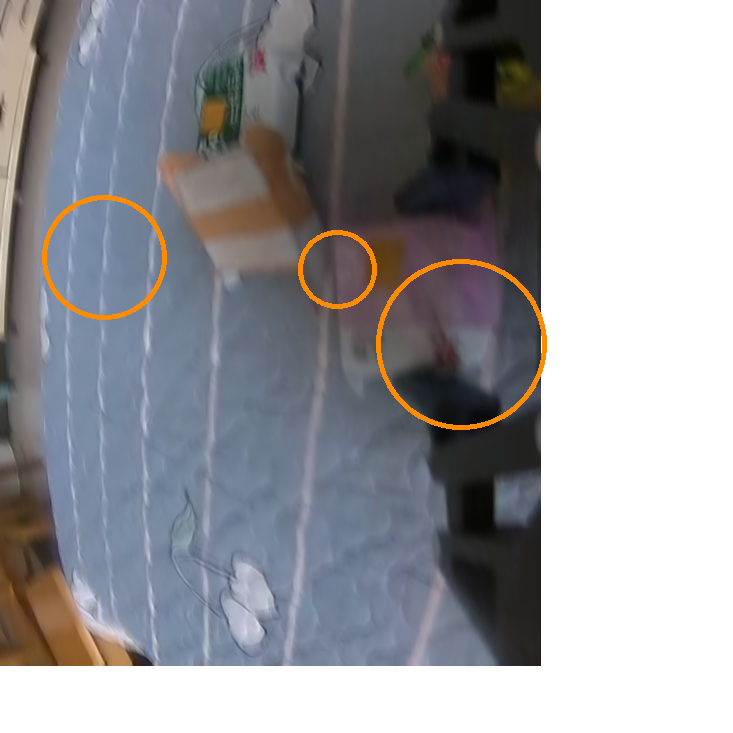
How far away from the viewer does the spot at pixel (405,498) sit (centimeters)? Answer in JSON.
{"answer_cm": 15.2}

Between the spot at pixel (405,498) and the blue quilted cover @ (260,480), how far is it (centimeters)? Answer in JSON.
{"answer_cm": 7.2}

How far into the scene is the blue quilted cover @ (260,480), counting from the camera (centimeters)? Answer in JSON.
{"answer_cm": 20.4}

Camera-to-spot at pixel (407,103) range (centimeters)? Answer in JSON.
{"answer_cm": 14.2}

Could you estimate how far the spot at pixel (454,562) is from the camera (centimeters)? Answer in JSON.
{"answer_cm": 8.2}

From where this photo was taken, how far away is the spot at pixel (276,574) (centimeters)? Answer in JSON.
{"answer_cm": 20.1}

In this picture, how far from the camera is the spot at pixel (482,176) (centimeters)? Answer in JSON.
{"answer_cm": 9.2}

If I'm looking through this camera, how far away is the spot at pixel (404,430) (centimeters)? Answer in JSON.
{"answer_cm": 15.1}

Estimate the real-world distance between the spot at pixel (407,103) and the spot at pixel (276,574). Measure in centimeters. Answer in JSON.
{"answer_cm": 19.8}

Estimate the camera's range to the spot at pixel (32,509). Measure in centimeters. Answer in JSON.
{"answer_cm": 161.8}

